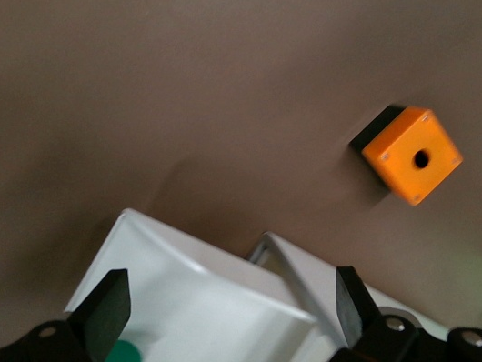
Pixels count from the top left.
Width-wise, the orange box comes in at 80 mm.
